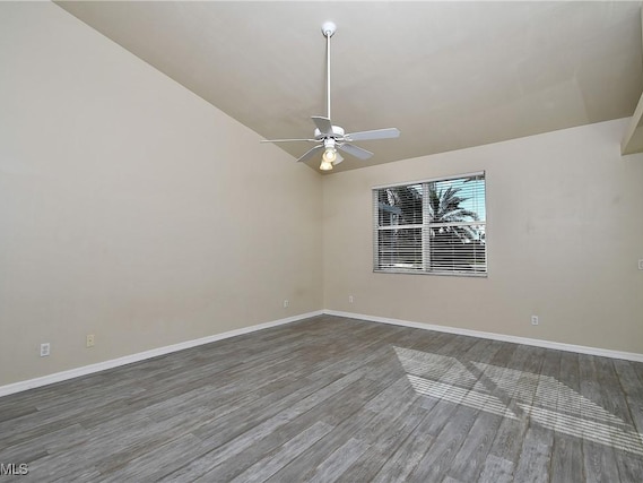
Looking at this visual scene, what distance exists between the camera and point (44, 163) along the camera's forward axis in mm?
2897

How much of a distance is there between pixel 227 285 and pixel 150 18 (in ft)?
10.4

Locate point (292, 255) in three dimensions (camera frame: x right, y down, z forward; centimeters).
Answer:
(-52, 24, 551)

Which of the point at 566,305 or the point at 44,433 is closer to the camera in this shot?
the point at 44,433

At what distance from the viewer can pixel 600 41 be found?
273cm

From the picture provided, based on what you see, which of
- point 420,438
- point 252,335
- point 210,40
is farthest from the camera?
point 252,335

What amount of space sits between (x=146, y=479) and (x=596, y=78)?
4.77 m

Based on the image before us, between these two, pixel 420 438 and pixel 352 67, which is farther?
pixel 352 67

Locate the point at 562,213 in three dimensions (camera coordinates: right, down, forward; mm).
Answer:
(2908, -342, 3967)

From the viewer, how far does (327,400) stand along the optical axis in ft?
8.48

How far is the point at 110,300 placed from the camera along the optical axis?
331 cm

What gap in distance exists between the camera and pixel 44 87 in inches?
114

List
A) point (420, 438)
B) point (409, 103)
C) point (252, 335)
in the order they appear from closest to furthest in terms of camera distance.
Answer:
point (420, 438)
point (409, 103)
point (252, 335)

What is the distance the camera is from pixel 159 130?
3.76 meters

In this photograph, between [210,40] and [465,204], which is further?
[465,204]

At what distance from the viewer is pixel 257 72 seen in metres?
3.64

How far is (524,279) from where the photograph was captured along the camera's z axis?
13.7 feet

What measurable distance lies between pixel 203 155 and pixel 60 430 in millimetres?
3218

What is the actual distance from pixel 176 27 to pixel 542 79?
367cm

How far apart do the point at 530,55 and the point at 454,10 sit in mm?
887

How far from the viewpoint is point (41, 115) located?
2886 mm

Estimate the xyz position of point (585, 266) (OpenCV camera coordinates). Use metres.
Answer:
(3.07, 0.29, 3.83)

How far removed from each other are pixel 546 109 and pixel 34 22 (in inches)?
206
